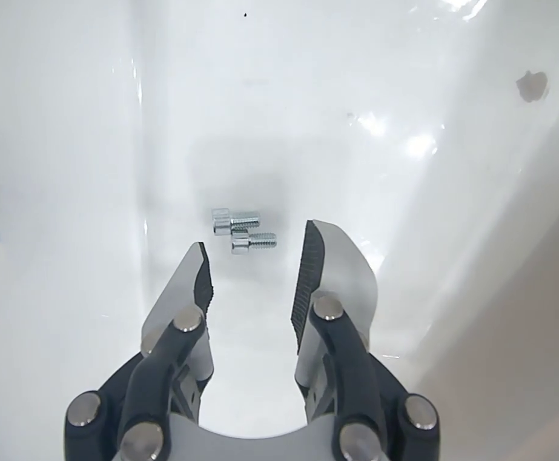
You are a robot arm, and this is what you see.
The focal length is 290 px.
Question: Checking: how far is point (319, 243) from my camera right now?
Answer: It's about 4.2 in away.

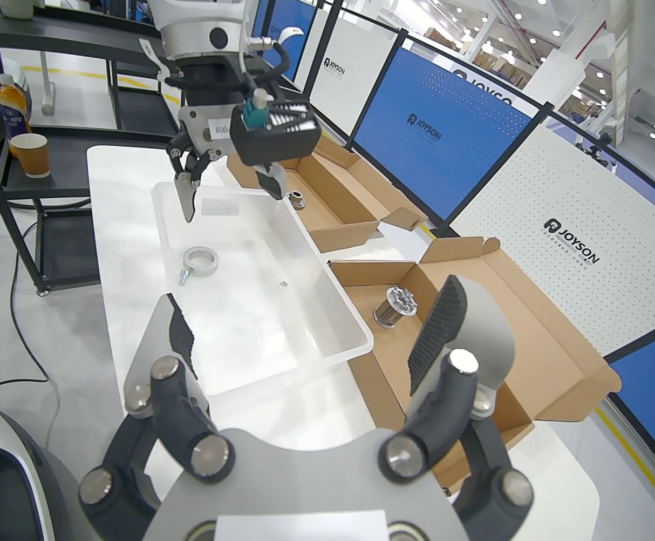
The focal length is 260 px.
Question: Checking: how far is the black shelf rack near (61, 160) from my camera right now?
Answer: It's about 26.0 in away.

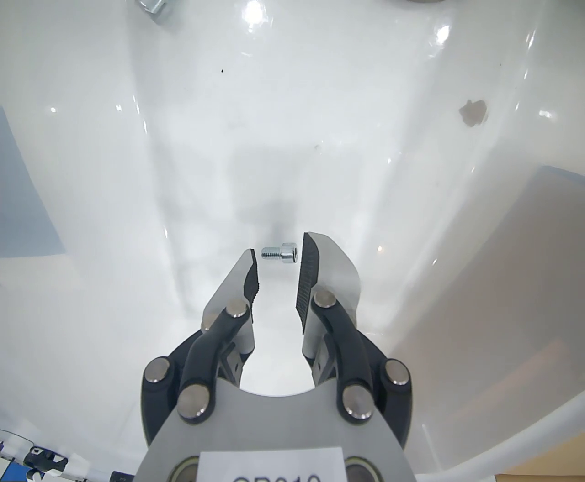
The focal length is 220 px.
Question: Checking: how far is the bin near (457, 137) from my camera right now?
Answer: It's about 4.4 in away.

